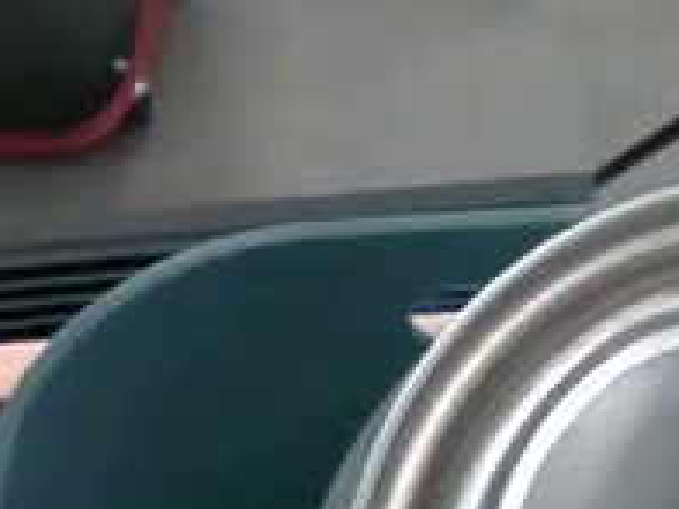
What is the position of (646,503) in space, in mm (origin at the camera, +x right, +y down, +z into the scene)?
(19, 16, 68)

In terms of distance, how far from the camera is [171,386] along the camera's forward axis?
15.8 centimetres

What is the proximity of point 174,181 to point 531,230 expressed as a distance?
1.238m

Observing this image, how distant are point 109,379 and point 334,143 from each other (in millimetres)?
1226

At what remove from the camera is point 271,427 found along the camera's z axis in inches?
6.77

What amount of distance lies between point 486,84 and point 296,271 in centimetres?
125.8

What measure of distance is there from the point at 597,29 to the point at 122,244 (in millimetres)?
919

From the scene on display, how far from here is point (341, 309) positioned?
0.525 ft

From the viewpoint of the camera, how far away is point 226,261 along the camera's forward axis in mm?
152

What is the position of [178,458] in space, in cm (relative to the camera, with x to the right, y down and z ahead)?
(-2.2, 2.9, 16.5)

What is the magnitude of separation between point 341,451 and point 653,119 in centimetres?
120.4

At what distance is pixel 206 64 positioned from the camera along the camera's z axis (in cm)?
147.6

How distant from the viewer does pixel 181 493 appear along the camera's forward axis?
0.549 ft

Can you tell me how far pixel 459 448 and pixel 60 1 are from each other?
4.747 ft

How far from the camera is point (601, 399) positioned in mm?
72

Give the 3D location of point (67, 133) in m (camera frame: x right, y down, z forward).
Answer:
(-0.278, -0.125, 1.331)

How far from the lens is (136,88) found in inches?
53.95

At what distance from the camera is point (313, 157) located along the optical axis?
135.9 centimetres
